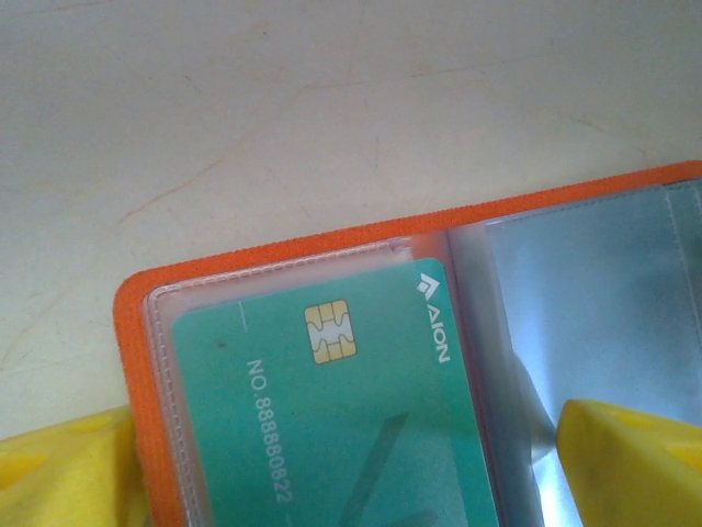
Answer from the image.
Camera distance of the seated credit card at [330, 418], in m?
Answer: 0.082 meters
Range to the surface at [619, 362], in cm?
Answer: 10.0 centimeters
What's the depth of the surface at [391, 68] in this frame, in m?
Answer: 0.103 meters
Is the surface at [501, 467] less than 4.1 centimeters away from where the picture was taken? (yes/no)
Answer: no
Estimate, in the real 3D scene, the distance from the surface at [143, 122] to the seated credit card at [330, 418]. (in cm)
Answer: 7.5 centimeters
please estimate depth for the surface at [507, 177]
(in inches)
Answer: 4.2 inches
